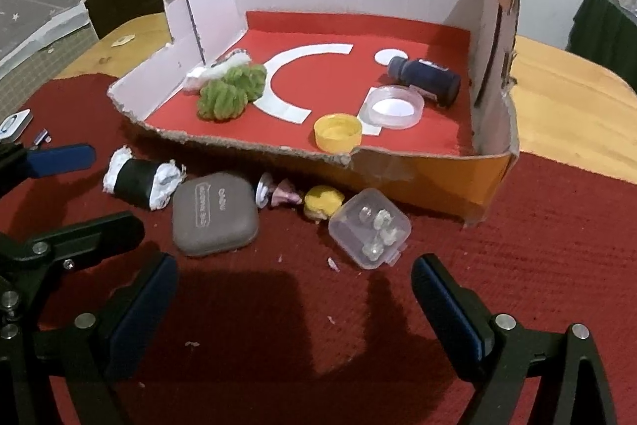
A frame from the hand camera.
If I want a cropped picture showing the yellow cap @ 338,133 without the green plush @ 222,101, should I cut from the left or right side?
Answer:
left
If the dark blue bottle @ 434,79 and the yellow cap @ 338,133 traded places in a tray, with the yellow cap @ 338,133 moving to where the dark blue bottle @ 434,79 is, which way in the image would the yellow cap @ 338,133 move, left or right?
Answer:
right
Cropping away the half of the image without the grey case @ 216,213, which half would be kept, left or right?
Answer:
left
